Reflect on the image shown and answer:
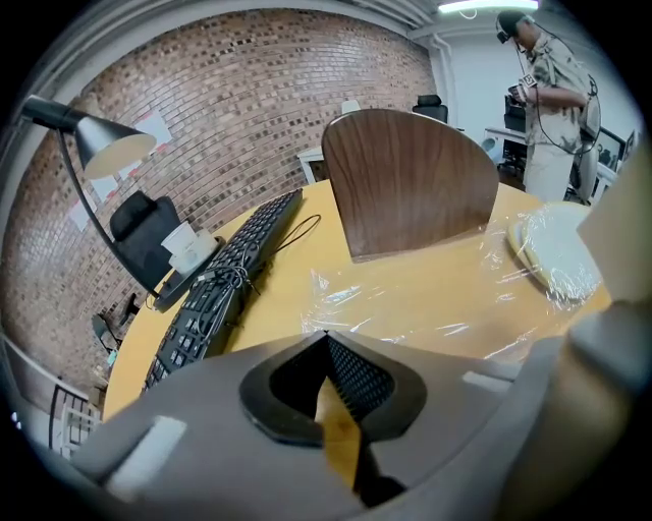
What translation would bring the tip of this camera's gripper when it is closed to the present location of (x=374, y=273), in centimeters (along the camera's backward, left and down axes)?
(-2.6, -3.9, -3.9)

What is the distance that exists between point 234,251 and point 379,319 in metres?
0.20

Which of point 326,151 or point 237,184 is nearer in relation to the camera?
point 326,151

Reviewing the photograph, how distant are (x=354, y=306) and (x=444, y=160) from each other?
13.4 centimetres

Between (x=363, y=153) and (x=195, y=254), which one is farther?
(x=195, y=254)

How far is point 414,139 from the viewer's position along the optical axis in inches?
3.04

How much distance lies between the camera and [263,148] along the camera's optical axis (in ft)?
3.55

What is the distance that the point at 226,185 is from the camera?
107.0 centimetres

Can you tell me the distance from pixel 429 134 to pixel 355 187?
0.212 feet

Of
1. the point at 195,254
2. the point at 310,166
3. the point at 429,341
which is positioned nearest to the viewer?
the point at 429,341

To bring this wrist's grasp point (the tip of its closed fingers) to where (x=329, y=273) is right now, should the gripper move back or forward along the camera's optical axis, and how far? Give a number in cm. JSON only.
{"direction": "forward", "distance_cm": 4.9}

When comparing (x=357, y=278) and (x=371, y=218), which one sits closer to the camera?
(x=371, y=218)

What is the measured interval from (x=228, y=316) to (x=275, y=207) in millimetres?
216

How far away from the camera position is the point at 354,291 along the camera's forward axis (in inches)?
5.19

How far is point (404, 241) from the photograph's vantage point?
135 millimetres

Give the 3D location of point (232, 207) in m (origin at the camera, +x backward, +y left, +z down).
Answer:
(-1.173, 0.781, -0.440)

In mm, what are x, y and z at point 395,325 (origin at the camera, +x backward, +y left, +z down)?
(-99, -52, 49)

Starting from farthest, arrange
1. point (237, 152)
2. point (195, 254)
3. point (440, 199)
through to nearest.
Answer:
1. point (237, 152)
2. point (195, 254)
3. point (440, 199)

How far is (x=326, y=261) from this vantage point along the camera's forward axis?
0.17m

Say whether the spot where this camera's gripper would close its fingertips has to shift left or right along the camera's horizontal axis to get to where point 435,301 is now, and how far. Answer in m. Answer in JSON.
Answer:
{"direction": "right", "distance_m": 0.077}

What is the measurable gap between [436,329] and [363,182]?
0.377 ft

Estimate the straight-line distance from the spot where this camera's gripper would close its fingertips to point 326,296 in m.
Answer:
0.04

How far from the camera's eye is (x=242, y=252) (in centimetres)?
18.9

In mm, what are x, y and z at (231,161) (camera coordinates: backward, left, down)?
(-1002, 736, -779)

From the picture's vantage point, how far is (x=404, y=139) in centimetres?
7.8

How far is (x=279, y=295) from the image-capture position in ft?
0.52

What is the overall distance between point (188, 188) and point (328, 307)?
143.1 centimetres
